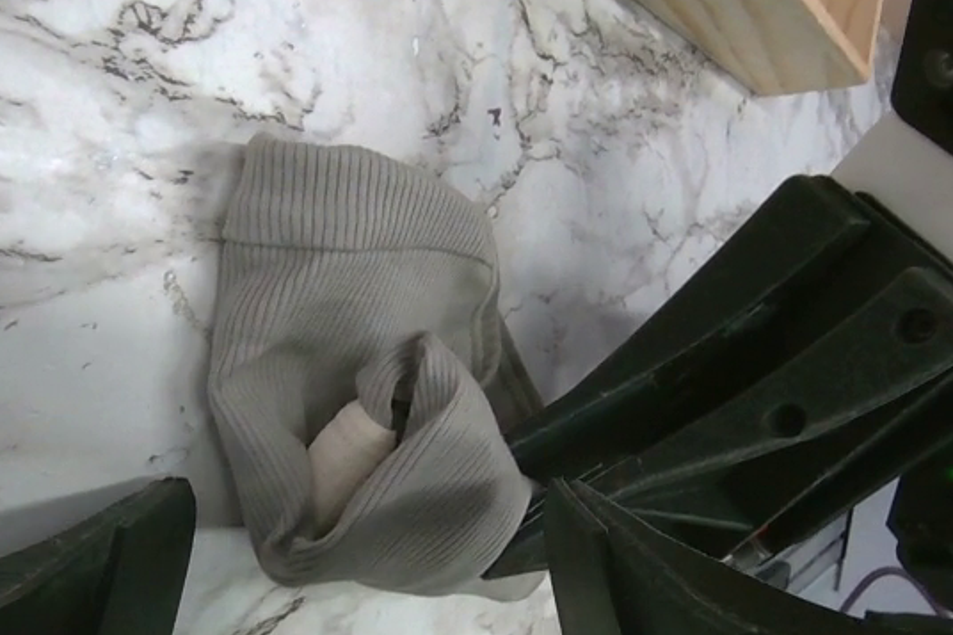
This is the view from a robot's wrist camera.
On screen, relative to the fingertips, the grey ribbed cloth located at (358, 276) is higher.
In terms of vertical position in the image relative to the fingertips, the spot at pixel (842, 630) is further down.
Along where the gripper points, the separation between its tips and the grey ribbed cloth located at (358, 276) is 4.3cm.
